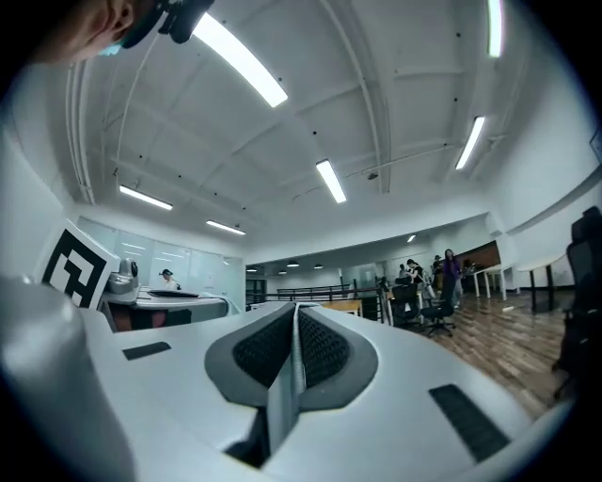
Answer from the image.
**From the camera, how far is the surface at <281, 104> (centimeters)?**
Looks like 161.4 cm.

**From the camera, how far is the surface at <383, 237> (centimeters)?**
Depth: 326.5 cm.

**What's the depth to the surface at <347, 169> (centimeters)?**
Somewhere near 297.5 cm.

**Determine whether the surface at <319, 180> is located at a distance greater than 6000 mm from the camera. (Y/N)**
N

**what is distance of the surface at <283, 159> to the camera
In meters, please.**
It's 2.698 m away.

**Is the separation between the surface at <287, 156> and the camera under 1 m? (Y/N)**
N

